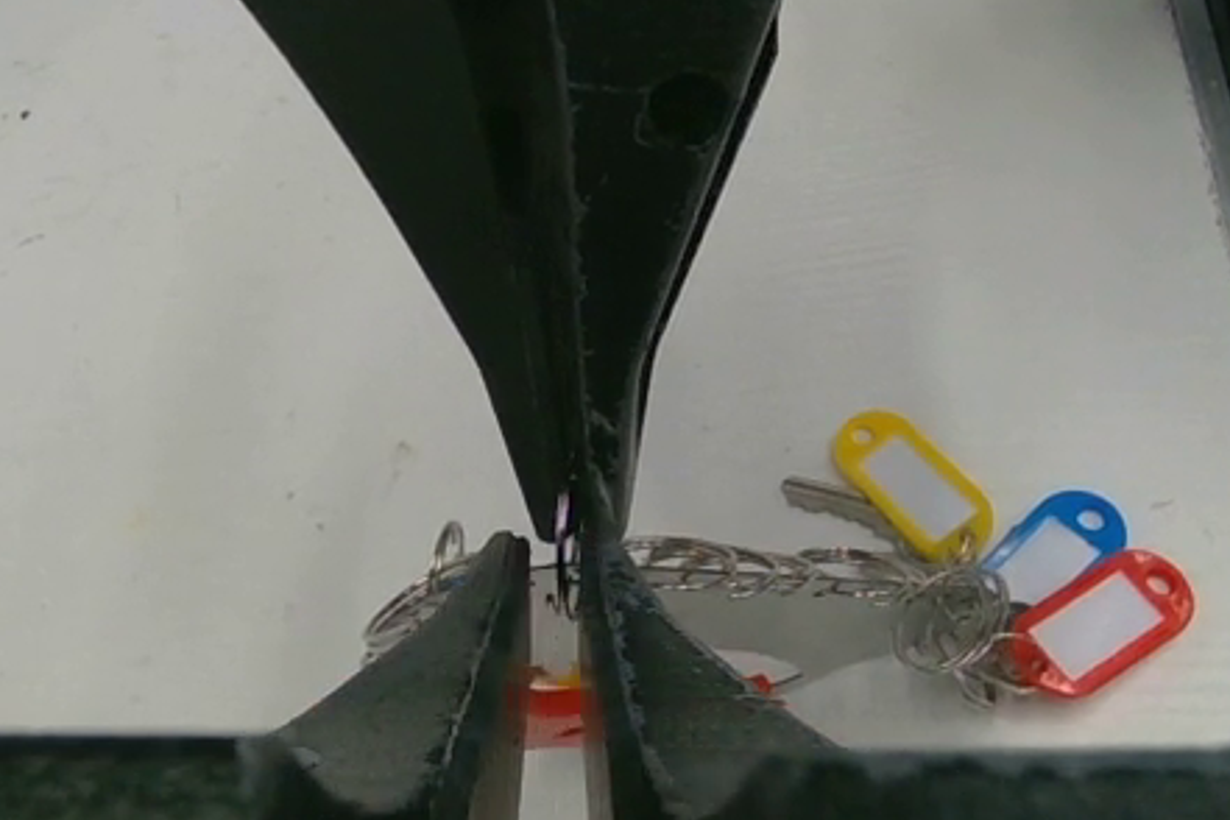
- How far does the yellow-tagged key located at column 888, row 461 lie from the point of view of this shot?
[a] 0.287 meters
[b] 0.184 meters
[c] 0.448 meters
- a
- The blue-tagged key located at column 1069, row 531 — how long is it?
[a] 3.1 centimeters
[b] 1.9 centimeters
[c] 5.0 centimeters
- a
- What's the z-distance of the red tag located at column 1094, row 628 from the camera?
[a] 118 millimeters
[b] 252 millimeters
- b
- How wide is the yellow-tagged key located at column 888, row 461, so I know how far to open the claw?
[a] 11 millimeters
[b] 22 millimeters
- b
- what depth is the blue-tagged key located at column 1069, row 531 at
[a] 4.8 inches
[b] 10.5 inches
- b
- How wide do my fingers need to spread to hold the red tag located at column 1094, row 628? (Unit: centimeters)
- 2.2 centimeters
